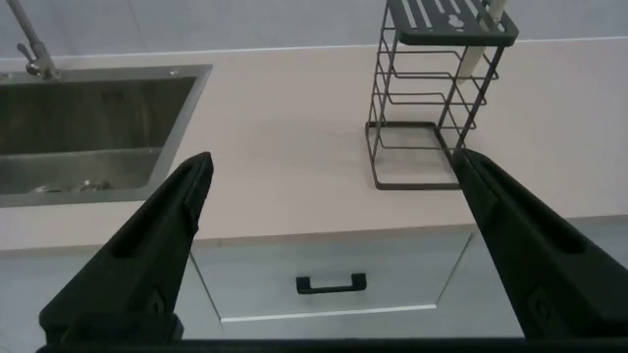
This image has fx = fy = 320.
**Say whether the utensil at (471, 64) is located less than 700 millimeters from the camera that shot this.**
yes

**What distance separates pixel (129, 205) from the camera in millimetres? A rough figure will do.**
approximately 413 millimeters

**Pixel (129, 205) is how far from the utensil at (471, 64) in millimetres? A rough figure will do.**
approximately 456 millimeters

